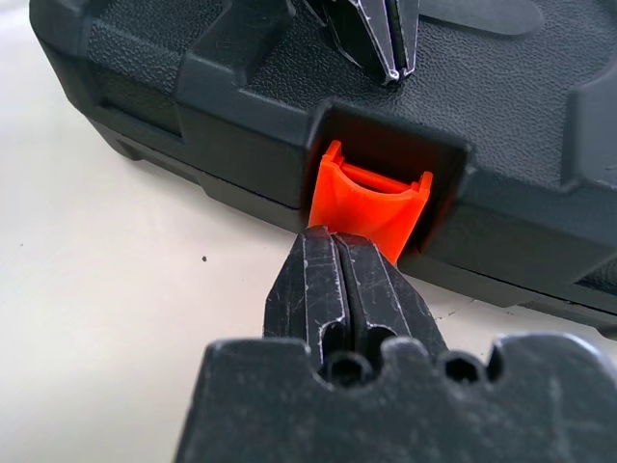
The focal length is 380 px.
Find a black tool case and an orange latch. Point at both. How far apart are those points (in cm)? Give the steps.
Black tool case: pixel (501, 87), depth ~ 9.9 cm
Orange latch: pixel (371, 207), depth ~ 9.1 cm
Gap in the image plane ~ 4.8 cm
Depth gap = 9.9 - 9.1 = 0.8 cm
Straight-line distance = sqrt(gap in the image plane**2 + depth gap**2) = sqrt(4.8**2 + 0.8**2) = 4.9 cm
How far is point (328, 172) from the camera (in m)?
0.092
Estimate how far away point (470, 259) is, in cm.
10.7
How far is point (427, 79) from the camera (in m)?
0.098
